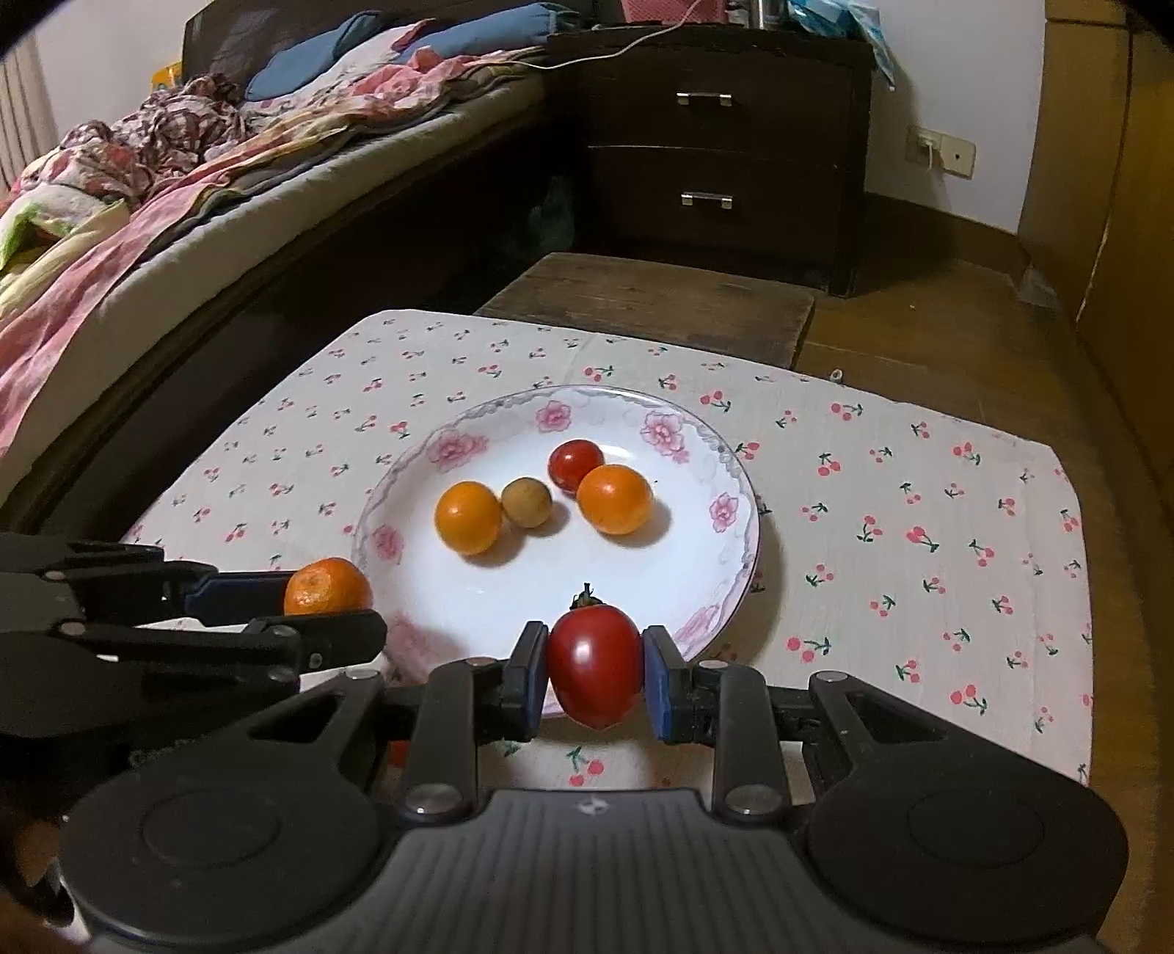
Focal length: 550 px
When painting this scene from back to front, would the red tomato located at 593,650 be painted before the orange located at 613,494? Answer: no
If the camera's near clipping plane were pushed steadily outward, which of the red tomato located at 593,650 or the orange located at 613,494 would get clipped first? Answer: the red tomato
